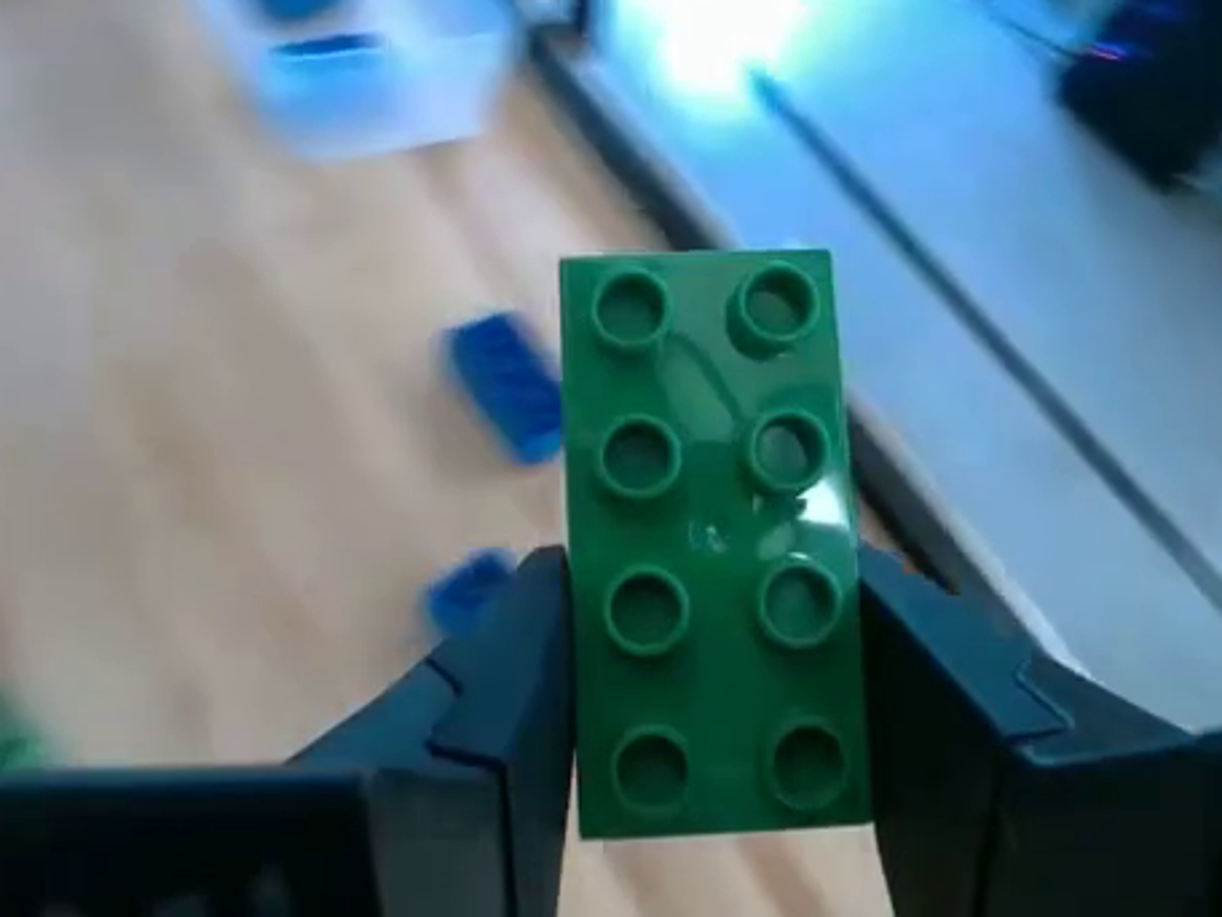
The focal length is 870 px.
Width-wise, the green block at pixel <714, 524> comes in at three centimetres.
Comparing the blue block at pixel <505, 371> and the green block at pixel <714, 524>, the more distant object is the blue block.
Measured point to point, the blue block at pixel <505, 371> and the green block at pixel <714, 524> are twenty-eight centimetres apart.
